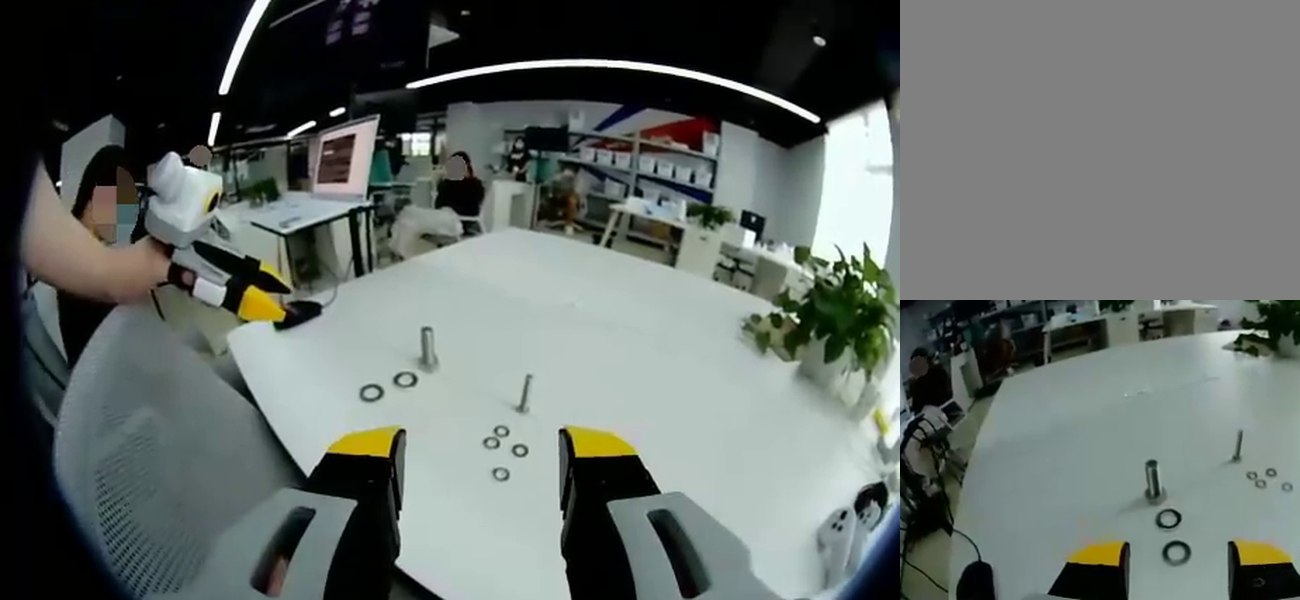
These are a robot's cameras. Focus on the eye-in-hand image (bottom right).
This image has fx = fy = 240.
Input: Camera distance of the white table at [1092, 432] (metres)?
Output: 0.524 m from the camera.
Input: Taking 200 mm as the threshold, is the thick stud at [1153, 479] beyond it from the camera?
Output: yes
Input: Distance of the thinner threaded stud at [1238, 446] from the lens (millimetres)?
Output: 339 mm from the camera.
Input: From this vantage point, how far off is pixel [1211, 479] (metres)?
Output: It's 0.341 m away.
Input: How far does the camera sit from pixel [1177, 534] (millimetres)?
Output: Looks like 286 mm.
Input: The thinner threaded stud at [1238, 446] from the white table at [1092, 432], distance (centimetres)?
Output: Just about 30.1 cm.
